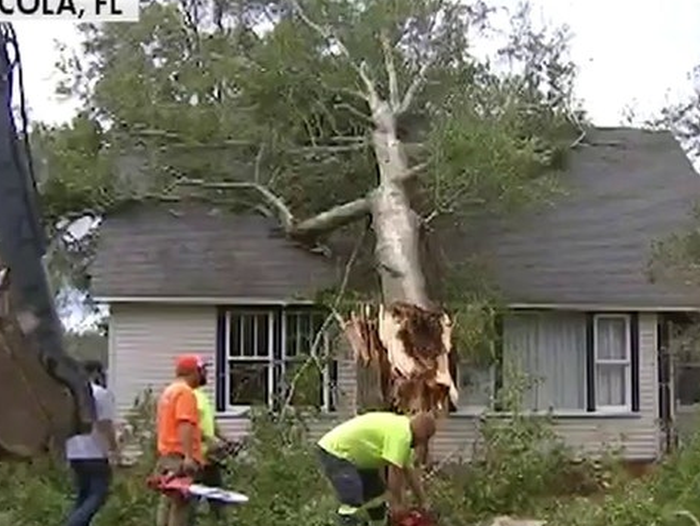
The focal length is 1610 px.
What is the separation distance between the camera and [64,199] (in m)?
23.6

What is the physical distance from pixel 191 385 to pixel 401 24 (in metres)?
9.87

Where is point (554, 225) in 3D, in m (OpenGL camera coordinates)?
(3.25, 0.59, -25.61)

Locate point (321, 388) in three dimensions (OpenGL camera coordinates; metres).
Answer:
(-0.34, -1.53, -19.57)

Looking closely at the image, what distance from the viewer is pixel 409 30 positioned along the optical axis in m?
21.4

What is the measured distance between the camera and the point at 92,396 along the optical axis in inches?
267

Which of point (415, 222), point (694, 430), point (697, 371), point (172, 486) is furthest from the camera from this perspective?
point (697, 371)

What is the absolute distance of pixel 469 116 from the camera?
20.0m

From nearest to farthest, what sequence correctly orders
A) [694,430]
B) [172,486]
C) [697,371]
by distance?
[172,486] → [694,430] → [697,371]

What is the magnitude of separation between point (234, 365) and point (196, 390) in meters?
10.7

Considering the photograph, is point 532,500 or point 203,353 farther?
point 203,353

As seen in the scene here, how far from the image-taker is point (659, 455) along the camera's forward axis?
77.4 feet

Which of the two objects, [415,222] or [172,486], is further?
[415,222]

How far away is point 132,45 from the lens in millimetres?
22994

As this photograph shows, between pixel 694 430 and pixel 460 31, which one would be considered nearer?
pixel 694 430

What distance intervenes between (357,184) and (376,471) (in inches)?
441

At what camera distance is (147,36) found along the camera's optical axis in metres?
22.9

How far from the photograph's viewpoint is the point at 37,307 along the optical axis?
692 cm

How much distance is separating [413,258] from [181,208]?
5.79 metres

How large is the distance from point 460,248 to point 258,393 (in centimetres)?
368

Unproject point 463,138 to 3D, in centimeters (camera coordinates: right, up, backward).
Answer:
(138, 151, -1950)

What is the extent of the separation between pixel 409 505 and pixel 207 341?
10.7 metres

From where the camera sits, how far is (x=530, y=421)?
17.8 metres
